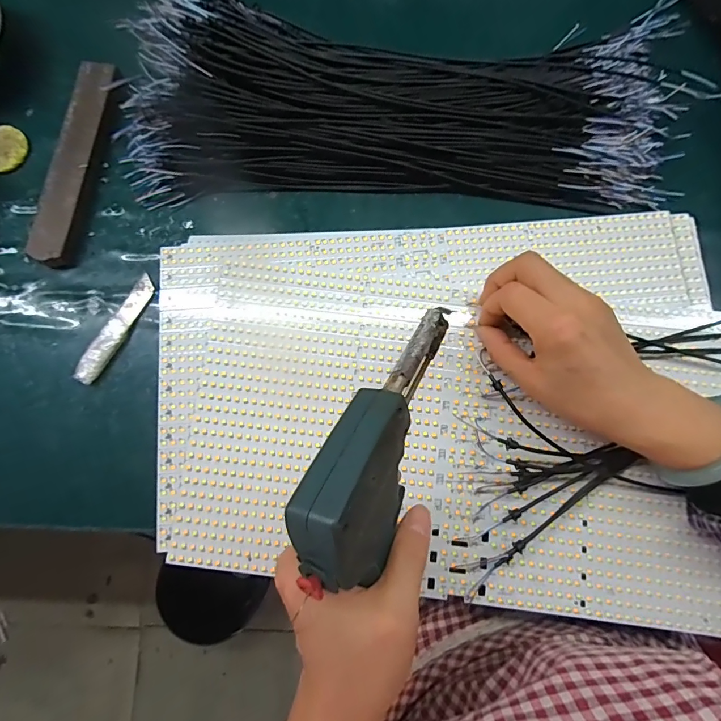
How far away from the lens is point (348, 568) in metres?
0.184

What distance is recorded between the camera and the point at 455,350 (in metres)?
0.327

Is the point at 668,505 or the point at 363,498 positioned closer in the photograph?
the point at 363,498

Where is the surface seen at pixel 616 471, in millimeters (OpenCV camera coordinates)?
(184, 80, 301)

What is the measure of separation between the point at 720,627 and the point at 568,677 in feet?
0.525

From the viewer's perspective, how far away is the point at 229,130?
1.189ft

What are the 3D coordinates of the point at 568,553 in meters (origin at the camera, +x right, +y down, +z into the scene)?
(0.149, 0.138, 0.300)

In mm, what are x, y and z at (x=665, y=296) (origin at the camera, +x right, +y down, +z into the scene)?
(243, -51, 334)

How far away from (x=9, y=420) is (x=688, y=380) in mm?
550

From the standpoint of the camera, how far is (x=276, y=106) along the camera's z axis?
0.357 meters

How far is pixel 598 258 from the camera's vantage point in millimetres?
341

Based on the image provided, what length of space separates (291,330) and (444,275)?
0.428ft

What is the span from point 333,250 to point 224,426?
164mm

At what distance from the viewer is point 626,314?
0.329m

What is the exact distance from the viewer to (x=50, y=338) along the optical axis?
1.219ft

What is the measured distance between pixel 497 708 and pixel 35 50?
698mm

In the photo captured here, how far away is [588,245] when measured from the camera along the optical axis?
34.4 centimetres

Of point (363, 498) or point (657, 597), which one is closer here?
point (363, 498)

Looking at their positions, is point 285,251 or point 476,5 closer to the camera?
point 285,251

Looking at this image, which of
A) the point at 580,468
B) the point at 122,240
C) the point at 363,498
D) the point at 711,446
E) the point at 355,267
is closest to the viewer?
the point at 363,498

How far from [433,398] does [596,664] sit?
17.8 centimetres

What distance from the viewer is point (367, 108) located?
0.359 metres

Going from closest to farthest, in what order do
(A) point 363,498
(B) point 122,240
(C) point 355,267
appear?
(A) point 363,498 → (C) point 355,267 → (B) point 122,240
